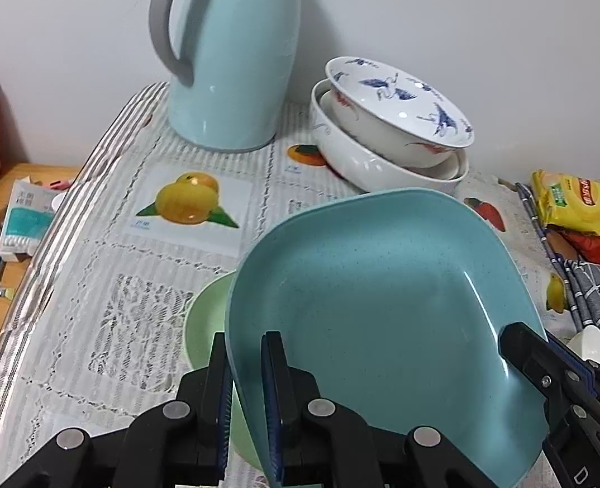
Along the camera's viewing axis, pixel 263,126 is 35.4 centimetres out.
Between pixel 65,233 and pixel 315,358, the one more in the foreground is pixel 315,358.
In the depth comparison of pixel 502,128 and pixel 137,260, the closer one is pixel 137,260.
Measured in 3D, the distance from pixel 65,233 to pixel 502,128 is 61.6 centimetres.
